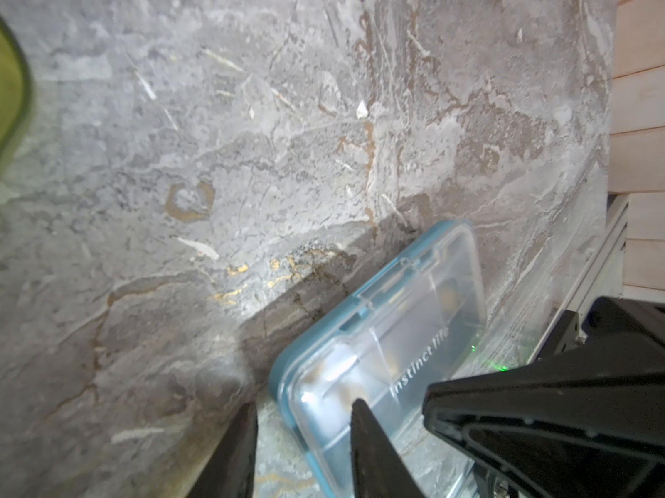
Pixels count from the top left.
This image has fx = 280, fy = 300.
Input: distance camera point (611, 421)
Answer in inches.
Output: The depth is 3.8 inches.
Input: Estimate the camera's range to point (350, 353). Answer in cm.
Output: It's 10.8 centimetres away.
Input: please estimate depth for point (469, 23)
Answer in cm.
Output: 15.0 centimetres or so.
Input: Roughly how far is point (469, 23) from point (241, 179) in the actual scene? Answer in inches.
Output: approx 5.7 inches
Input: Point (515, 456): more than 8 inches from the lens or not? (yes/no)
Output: no
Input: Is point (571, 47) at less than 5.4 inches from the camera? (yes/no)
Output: no
